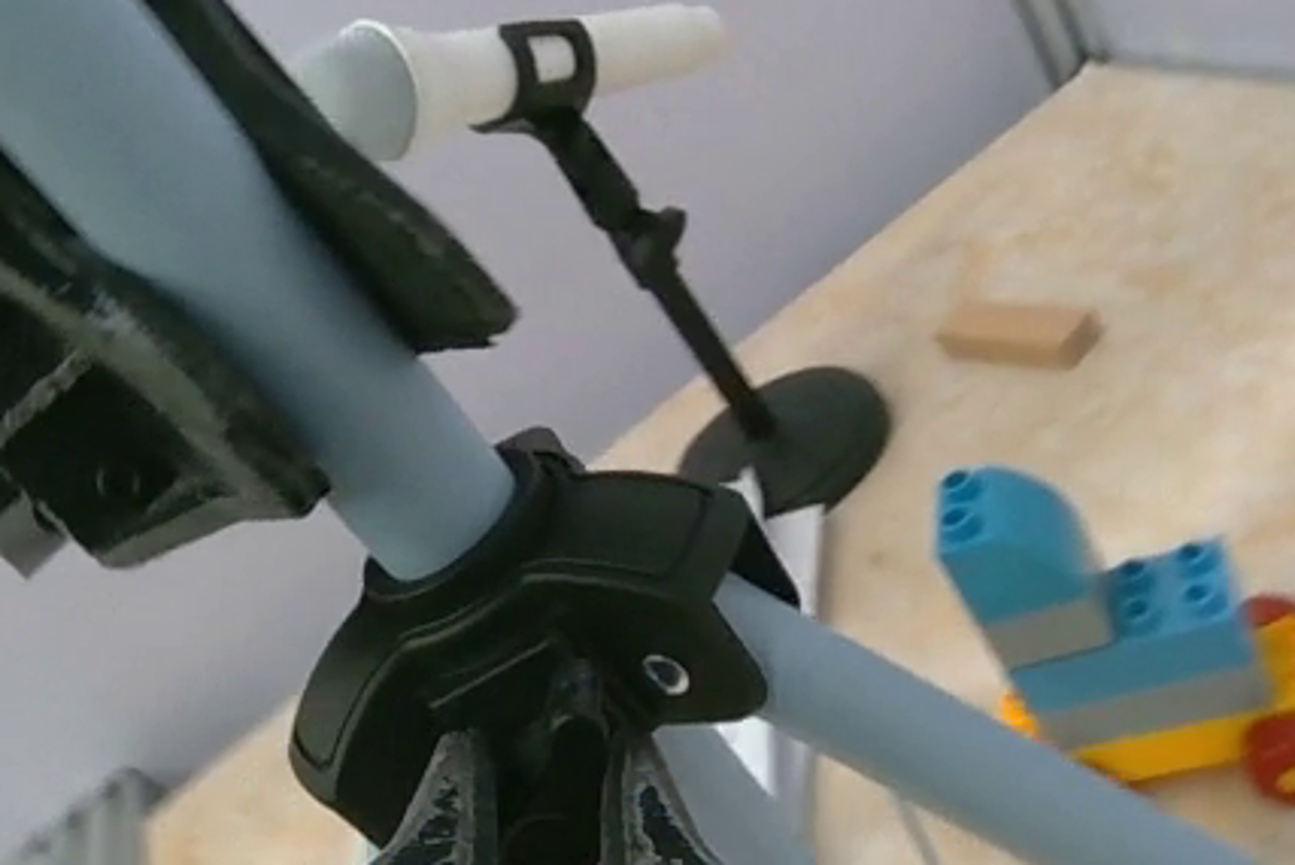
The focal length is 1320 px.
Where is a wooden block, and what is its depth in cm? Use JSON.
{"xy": [1002, 332], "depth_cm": 59.0}
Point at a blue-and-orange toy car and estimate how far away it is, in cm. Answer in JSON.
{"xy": [1181, 678], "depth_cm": 36.0}
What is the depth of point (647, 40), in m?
0.555
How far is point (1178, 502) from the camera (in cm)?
47.6
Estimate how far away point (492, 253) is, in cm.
74.7
